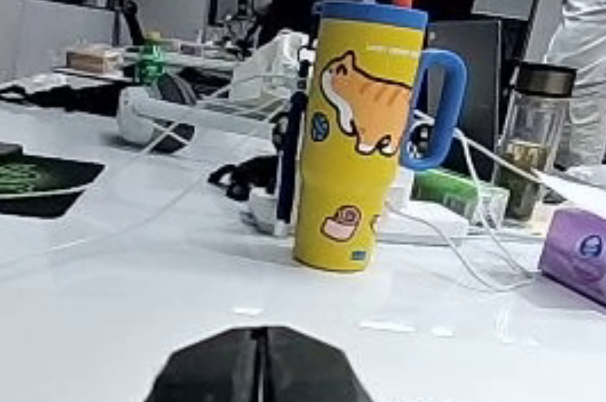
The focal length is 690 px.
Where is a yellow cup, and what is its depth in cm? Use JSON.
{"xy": [369, 44], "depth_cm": 52.1}
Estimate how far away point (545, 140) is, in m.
0.81
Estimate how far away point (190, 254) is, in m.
0.58
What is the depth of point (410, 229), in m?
0.70
